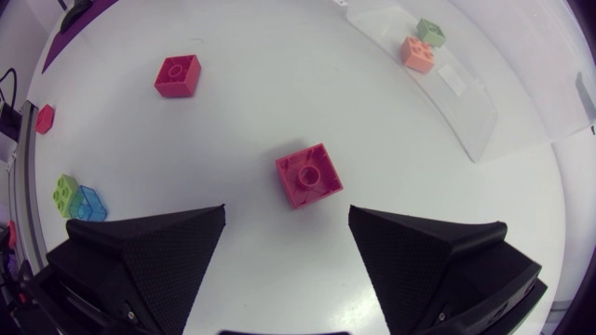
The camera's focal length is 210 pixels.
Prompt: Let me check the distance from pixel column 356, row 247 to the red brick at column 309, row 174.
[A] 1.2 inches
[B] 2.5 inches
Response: [B]

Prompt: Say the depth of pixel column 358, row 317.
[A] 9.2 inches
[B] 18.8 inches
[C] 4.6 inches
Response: [C]

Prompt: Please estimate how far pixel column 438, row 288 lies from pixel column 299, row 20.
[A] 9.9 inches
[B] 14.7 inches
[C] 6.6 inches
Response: [A]

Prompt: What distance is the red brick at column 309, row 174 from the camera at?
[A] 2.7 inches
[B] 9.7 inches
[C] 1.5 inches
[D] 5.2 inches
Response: [D]

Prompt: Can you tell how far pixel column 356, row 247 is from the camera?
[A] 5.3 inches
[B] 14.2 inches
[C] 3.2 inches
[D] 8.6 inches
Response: [A]

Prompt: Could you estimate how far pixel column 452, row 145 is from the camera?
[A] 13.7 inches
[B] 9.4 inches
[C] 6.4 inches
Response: [C]

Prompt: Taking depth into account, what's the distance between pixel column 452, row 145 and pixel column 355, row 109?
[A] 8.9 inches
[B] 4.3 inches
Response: [B]

